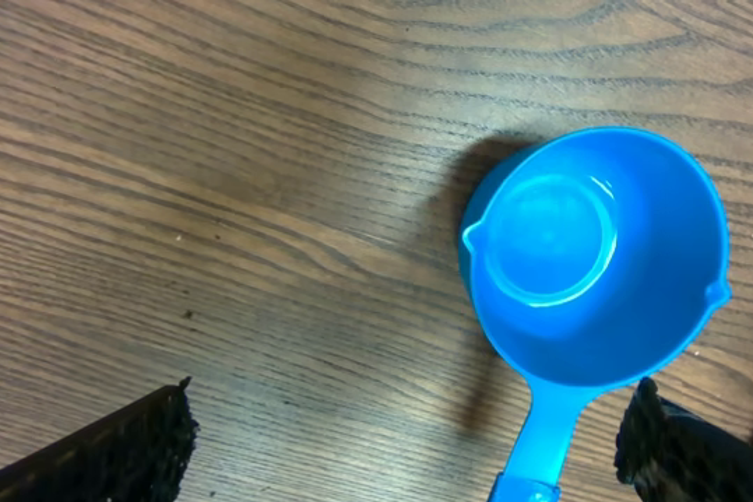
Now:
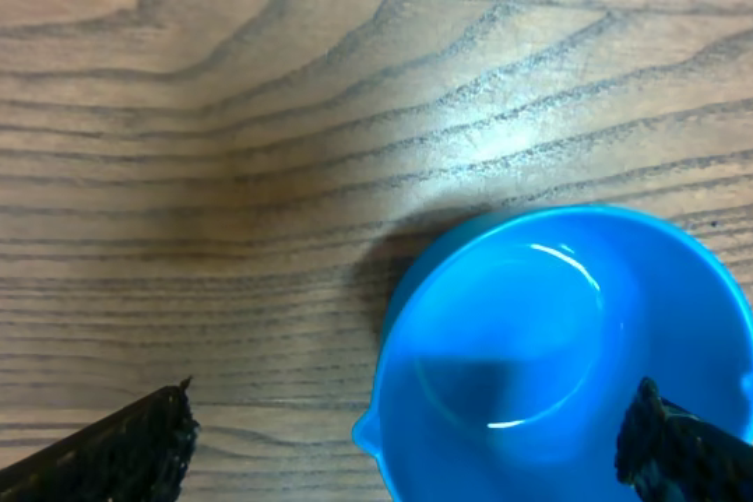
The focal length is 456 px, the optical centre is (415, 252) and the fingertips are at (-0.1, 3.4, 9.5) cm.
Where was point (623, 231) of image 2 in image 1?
[648, 155]
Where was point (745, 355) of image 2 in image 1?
[714, 270]
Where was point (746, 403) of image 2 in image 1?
[705, 301]
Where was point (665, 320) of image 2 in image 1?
[659, 242]
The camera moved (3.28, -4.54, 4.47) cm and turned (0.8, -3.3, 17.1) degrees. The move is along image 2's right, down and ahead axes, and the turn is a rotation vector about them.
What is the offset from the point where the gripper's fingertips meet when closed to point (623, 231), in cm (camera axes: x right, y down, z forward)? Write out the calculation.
In image 1: (648, 155)
Lens distortion: small
Corrected for the turn = (648, 155) rotated by (-0.8, 3.3, -17.1) degrees = (641, 89)
Parallax in y = 89 - 231 = -142 px
Pixels from centre = 89 - 252 = -163 px
Depth = (focal length * move down - pixels from centre * move ahead) / parallax = (456 * (-4.54) - (-163) * 4.47) / (-142) = (-2070.24 - (-728.61)) / (-142) = -1341.63 / (-142) = 9.4 cm
Right of the camera = (x - centre x) * depth / focal length = (623 - 415) * 9.4 / 456 = 4.3 cm
Down from the camera = (y - centre y) * depth / focal length = (231 - 252) * 9.4 / 456 = -0.4 cm
From the fingertips = (right, down, depth) - fingertips = (4.3, -0.4, 9.4) - (-0.1, 3.4, 9.5) = (4.4, -3.8, -0.1) cm
Between the fingers? no
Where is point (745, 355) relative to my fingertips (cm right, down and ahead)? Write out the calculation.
In image 1: (714, 270)
Lens distortion: small
Corrected for the turn = (714, 270) rotated by (-0.8, 3.3, -17.1) degrees = (745, 181)
Parallax in y = 181 - 355 = -174 px
Pixels from centre = 181 - 252 = -71 px
Depth = (focal length * move down - pixels from centre * move ahead) / parallax = (456 * (-4.54) - (-71) * 4.47) / (-174) = (-2070.24 - (-317.37)) / (-174) = -1752.87 / (-174) = 10.1 cm
Right of the camera = (x - centre x) * depth / focal length = (745 - 415) * 10.1 / 456 = 7.3 cm
Down from the camera = (y - centre y) * depth / focal length = (355 - 252) * 10.1 / 456 = 2.3 cm
From the fingertips = (right, down, depth) - fingertips = (7.3, 2.3, 10.1) - (-0.1, 3.4, 9.5) = (7.4, -1.1, 0.6) cm
Between the fingers? no
